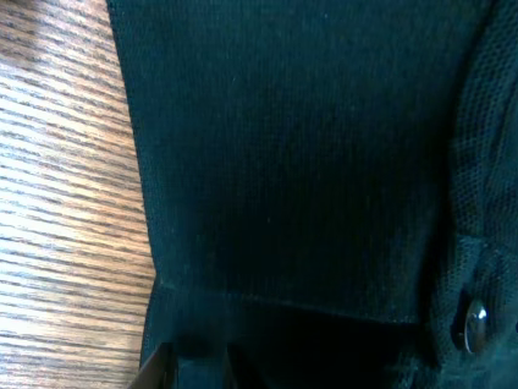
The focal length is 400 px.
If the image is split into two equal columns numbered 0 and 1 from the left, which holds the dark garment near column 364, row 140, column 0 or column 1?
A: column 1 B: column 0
A
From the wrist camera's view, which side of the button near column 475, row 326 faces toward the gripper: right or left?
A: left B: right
A
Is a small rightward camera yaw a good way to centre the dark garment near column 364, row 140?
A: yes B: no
A
